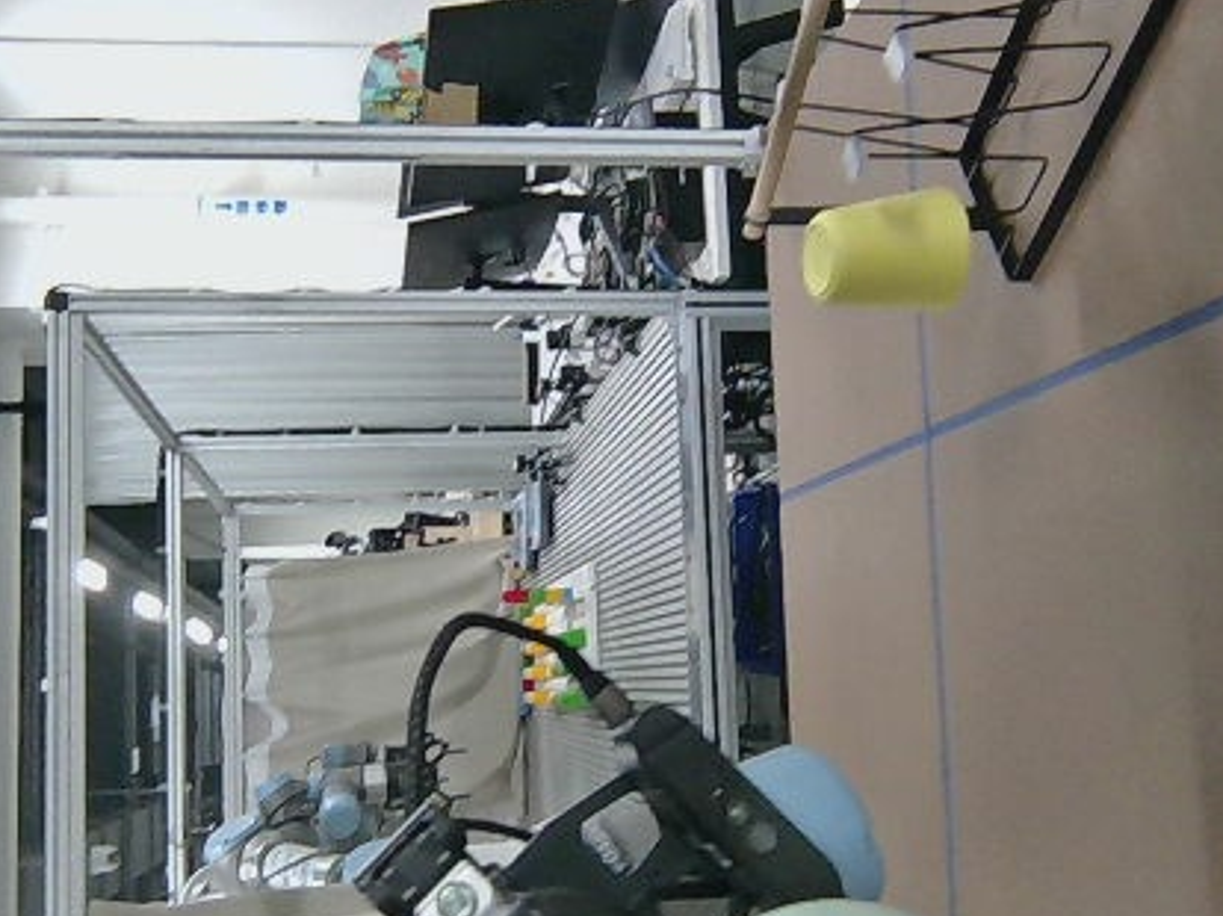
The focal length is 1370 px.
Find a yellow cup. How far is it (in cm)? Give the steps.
Position in the image: (893, 252)
Edge pixels: (804, 248), (967, 248)
Size in pixels = 967 - 804 = 163 px
Physical size ≈ 9.8 cm
Distance = focal length × physical size / size in pixels = 1370 × 9.8 / 163 = 82.4 cm
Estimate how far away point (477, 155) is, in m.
1.432
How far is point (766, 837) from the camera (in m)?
0.441
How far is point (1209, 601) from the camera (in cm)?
72.4
